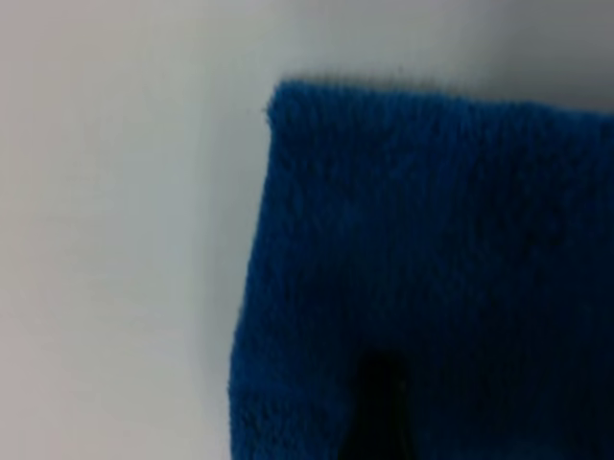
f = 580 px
**Tell me the distance from the camera to pixel (274, 149). (Unit: cm)**
12.3

**How far into the scene is pixel (491, 191), counting from the camera? (Unit: cm)**
11.7

**How far is pixel (222, 267) from me, looking through this camera? (Unit: cm)**
13.6

**I'd like to know the distance between pixel (222, 267) and pixel (43, 111). (Unit: cm)**
5.1

**Checking: how far is pixel (132, 90) from my camera right now? (Unit: cm)**
12.4

**What's the distance from my viewpoint to pixel (43, 111)? (Unit: cm)**
12.6

**How far away does pixel (150, 361) sit from the point where this was shot? (Unit: cm)**
14.4

